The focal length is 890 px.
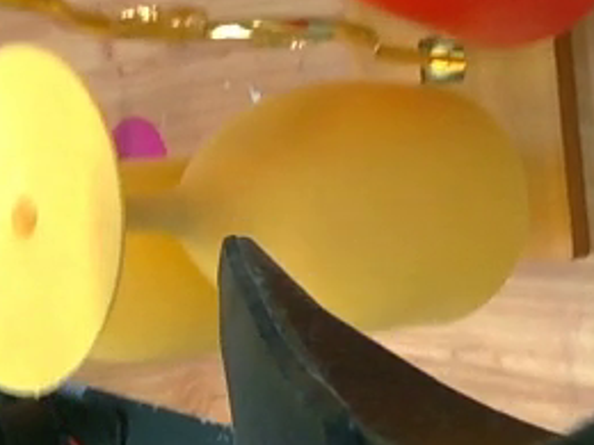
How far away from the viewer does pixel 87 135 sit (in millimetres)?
172

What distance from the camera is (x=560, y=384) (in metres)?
0.485

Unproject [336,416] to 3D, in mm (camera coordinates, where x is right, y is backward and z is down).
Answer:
(3, -78, 16)

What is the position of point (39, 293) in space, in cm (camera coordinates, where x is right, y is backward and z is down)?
(-5.5, -18.5, 1.5)

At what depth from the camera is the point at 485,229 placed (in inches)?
11.08

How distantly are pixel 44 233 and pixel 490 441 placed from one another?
0.510ft

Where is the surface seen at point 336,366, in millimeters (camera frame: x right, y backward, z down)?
(4, -94, 14)

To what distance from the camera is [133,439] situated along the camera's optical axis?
695 millimetres

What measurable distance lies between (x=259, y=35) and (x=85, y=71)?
389 mm

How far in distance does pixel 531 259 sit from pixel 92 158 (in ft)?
1.167

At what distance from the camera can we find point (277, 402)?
3.66 inches

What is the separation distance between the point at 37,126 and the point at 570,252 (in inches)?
13.06

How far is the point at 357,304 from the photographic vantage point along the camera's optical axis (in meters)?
0.253

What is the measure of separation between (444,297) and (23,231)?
0.451 ft

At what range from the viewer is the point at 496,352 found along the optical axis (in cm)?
50.6

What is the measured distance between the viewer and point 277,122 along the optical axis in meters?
0.251

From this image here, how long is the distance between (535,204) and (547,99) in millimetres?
52

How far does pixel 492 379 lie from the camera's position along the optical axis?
1.665 ft
